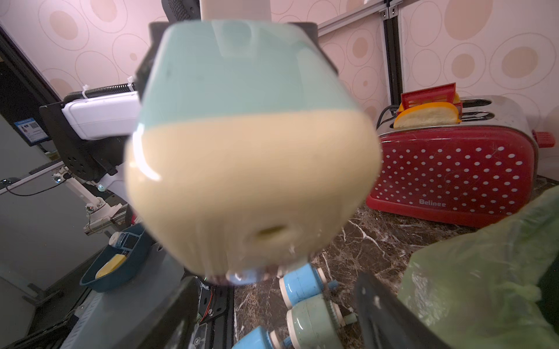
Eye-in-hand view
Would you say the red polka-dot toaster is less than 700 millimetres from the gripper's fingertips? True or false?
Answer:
True
